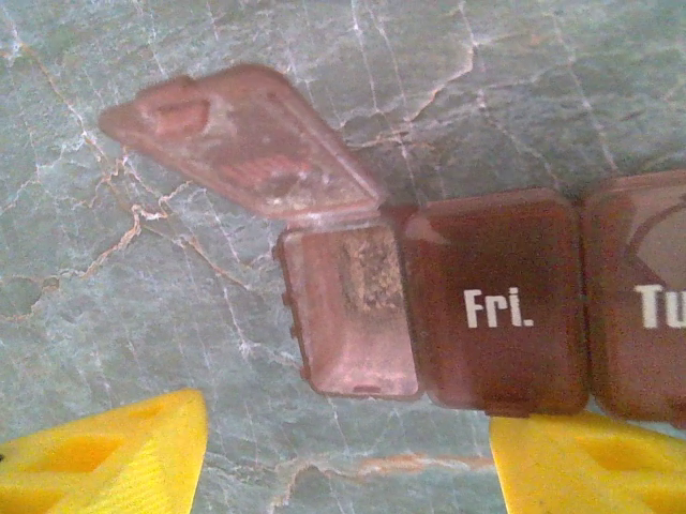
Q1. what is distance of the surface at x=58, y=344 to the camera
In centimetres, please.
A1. approx. 16.7 centimetres

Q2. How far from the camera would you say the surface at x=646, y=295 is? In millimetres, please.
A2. approx. 62 millimetres

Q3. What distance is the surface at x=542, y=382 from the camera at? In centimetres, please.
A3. approx. 7.1 centimetres

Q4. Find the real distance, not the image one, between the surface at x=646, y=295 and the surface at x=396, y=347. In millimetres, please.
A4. approx. 42 millimetres

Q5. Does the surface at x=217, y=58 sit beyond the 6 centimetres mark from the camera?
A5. yes

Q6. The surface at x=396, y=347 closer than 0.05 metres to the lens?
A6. no

